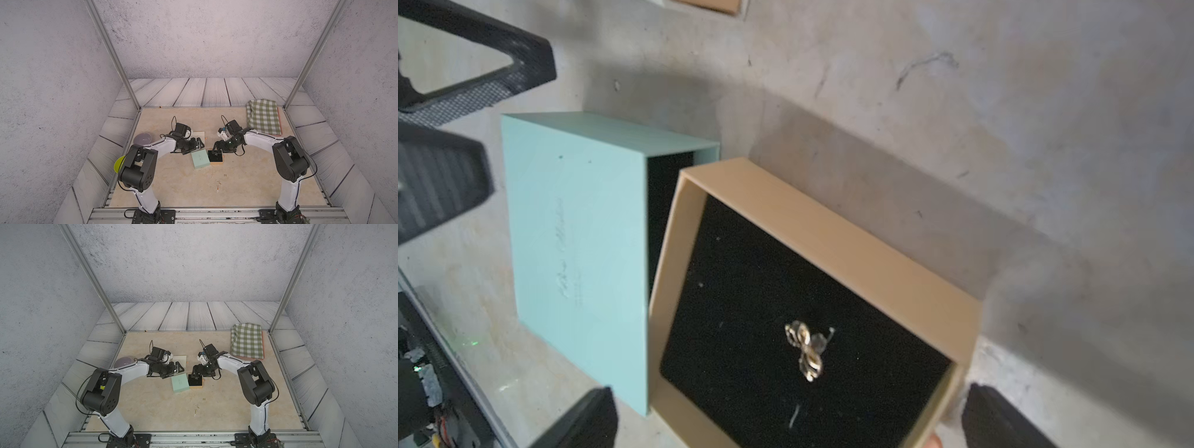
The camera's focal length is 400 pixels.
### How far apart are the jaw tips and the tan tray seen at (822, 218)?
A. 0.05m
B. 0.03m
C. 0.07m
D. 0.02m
A

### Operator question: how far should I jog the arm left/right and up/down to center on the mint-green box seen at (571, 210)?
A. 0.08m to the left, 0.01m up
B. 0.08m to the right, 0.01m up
A

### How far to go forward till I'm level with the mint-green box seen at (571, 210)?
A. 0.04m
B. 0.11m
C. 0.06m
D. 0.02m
C

